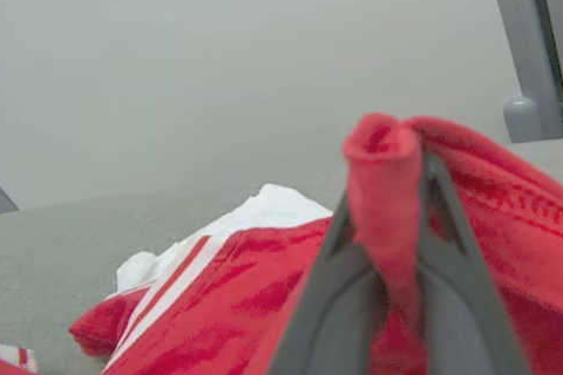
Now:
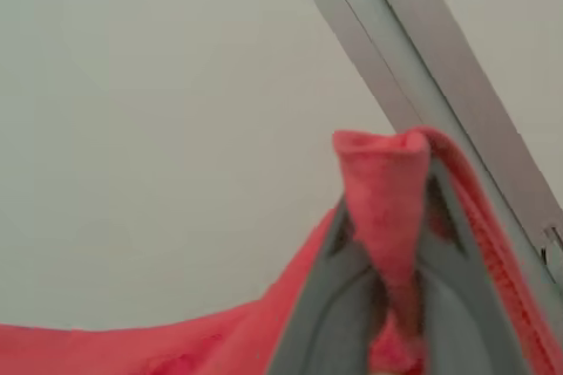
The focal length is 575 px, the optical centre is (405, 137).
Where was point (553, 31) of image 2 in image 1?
out of view
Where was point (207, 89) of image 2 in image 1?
out of view
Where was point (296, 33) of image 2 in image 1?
out of view
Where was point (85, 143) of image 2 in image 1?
out of view
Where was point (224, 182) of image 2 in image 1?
out of view
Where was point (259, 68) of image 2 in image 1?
out of view
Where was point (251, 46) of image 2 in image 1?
out of view
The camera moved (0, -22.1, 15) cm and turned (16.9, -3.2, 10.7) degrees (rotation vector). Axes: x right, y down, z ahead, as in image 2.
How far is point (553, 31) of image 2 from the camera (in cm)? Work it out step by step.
Match in image 1: out of view, so can't triangulate
Depth ≈ 32.7 cm
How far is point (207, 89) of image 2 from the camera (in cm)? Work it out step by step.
Match in image 1: out of view, so can't triangulate
Depth ≈ 39.3 cm
